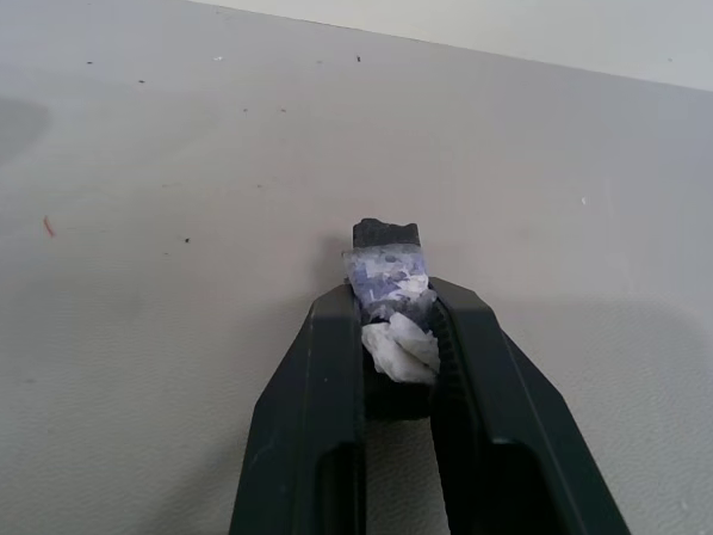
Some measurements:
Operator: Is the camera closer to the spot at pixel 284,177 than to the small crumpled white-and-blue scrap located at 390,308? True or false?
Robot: false
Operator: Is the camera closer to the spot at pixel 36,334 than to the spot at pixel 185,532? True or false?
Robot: false
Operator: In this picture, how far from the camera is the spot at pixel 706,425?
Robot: The camera depth at the spot at pixel 706,425 is 9.8 cm.
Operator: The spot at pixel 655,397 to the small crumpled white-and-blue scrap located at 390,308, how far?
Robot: Going straight from the spot at pixel 655,397 to the small crumpled white-and-blue scrap located at 390,308 covers 6.4 cm.
